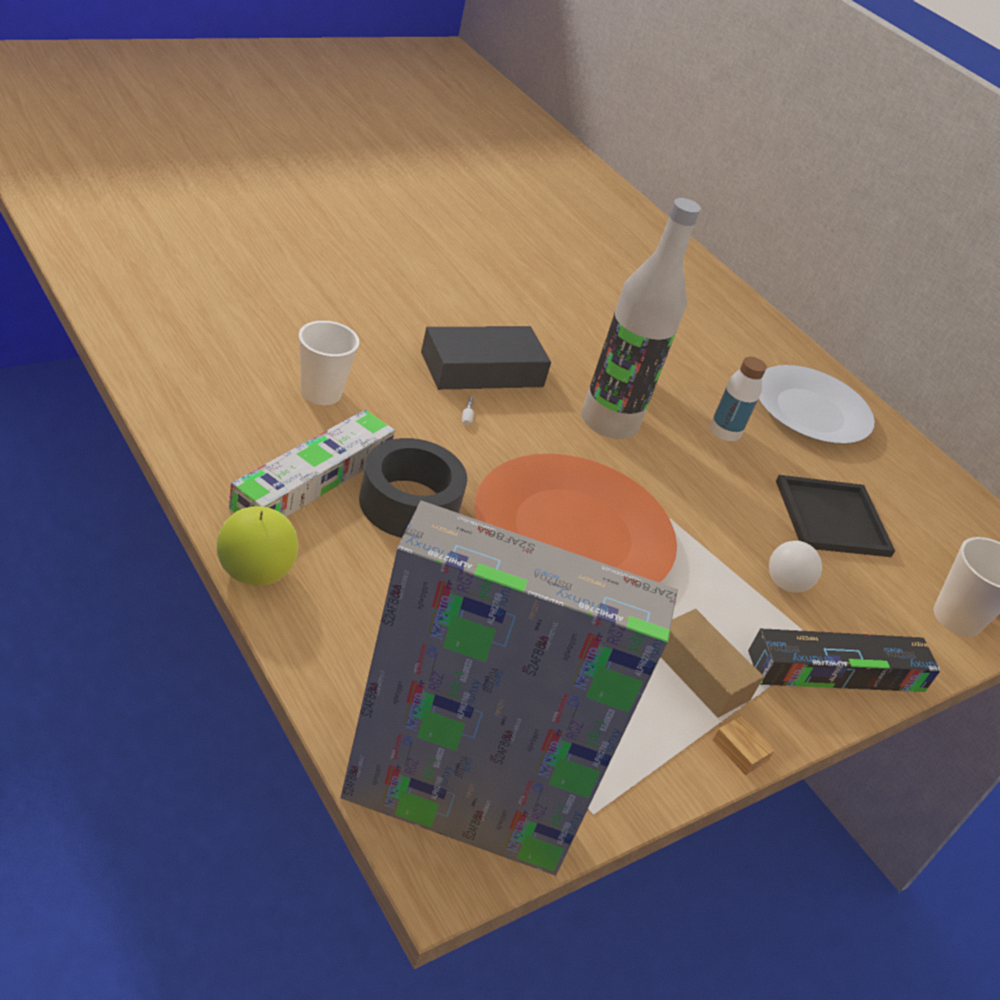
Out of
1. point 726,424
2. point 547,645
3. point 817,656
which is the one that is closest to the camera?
point 547,645

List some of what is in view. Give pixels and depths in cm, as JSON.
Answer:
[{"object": "box", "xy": [710, 664], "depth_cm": 112.7}, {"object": "plate", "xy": [816, 404], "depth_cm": 158.5}]

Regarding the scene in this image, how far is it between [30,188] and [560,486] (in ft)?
2.75

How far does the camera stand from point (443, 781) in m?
0.92

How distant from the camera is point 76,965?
1.46 metres

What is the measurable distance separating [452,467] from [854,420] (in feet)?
2.04

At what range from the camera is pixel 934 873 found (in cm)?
185.9

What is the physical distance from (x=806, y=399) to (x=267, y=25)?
1204mm

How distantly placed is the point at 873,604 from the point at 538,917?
2.261 feet

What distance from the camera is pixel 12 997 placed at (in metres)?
1.42

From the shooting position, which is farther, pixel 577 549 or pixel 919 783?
pixel 919 783

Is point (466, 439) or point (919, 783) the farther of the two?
point (919, 783)

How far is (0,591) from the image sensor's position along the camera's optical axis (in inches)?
73.39

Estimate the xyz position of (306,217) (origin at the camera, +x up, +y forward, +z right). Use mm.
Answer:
(404, 1662, -277)

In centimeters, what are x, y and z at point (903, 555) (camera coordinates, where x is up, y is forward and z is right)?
(-6.6, 138.7, 48.1)

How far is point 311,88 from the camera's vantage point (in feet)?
6.51

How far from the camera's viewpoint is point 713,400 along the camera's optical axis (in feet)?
5.07

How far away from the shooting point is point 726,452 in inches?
57.59
